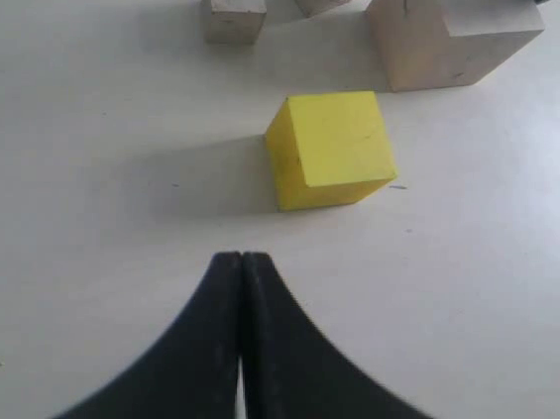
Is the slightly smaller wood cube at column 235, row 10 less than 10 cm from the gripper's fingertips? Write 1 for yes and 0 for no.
0

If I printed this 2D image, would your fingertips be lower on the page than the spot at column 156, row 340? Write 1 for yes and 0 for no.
0

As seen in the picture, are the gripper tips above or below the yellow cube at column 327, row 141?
below

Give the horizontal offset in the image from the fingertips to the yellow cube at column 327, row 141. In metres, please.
right: 0.050 m

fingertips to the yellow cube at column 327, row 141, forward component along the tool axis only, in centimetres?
approximately 17.8 cm

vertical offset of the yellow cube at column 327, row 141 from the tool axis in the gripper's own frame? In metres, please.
down: 0.021 m

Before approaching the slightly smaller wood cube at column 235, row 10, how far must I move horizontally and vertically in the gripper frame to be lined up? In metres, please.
left: 0.006 m / up: 0.049 m

